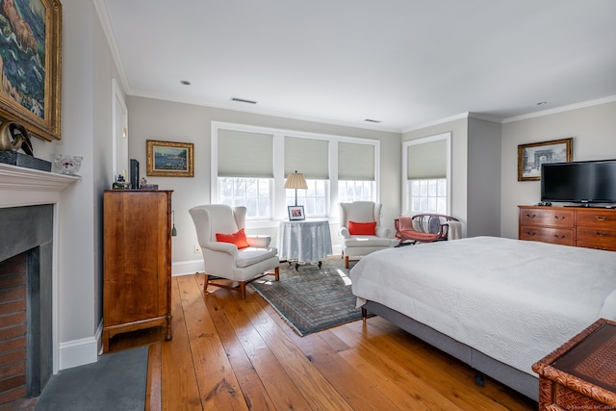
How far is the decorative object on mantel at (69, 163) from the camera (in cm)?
181.3
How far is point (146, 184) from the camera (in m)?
2.781
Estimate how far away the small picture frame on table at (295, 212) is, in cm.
473.8
